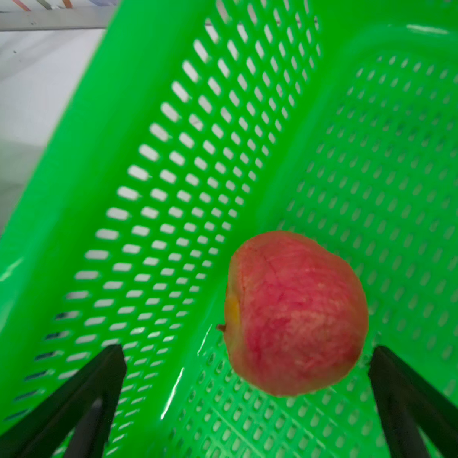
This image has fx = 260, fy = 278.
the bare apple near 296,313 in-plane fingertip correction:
1.5 centimetres to the right and 2.9 centimetres up.
